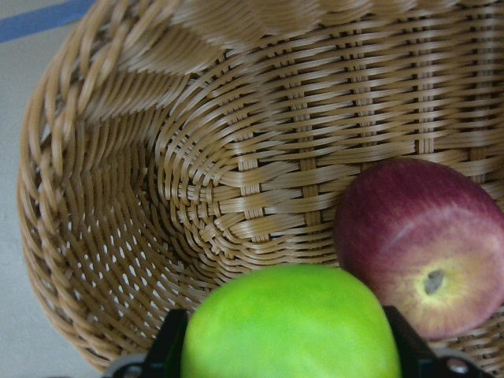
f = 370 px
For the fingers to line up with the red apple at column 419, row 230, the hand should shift 5.3 cm right.
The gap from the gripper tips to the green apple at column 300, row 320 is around 3.7 cm.
